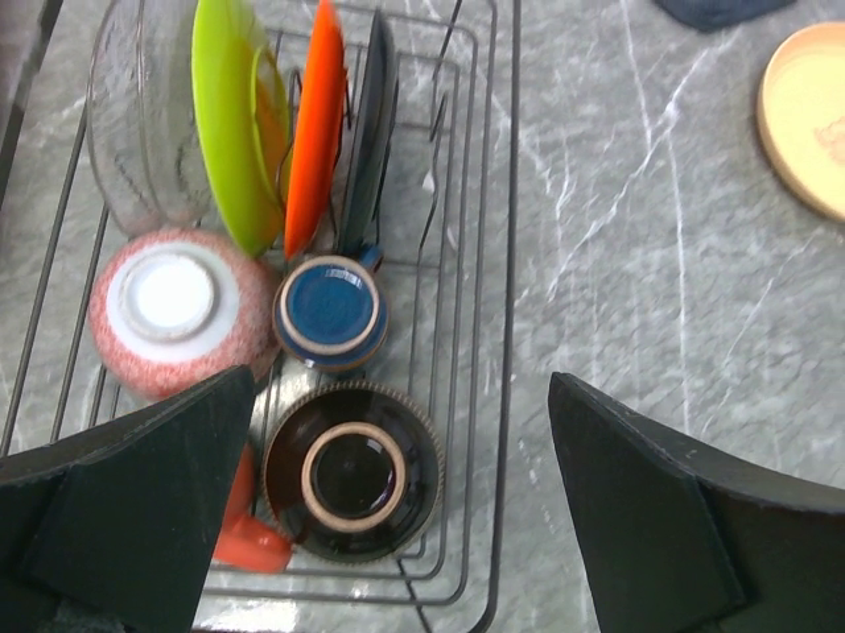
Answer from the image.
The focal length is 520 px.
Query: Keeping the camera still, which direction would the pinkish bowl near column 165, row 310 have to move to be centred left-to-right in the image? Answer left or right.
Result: right
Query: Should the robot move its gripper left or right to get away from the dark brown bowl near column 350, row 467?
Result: right
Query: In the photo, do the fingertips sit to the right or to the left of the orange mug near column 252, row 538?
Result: right
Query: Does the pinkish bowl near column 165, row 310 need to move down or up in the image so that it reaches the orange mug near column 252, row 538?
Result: down
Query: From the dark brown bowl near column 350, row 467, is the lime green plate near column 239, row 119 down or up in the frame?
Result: up
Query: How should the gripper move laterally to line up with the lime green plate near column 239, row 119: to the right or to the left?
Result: left
